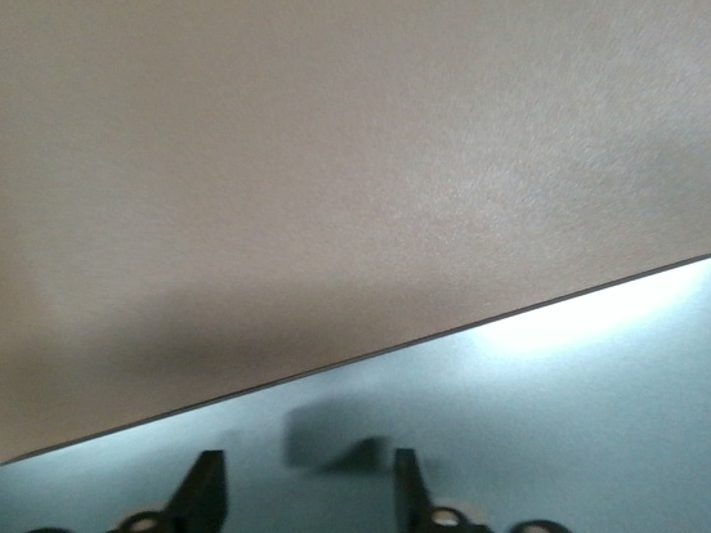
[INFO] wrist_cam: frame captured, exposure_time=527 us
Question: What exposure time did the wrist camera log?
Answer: 527 us

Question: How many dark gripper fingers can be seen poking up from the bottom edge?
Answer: Two fingers

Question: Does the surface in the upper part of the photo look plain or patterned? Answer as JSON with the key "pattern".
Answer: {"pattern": "plain"}

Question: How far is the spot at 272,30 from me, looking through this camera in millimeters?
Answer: 191

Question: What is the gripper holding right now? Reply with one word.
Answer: Nothing

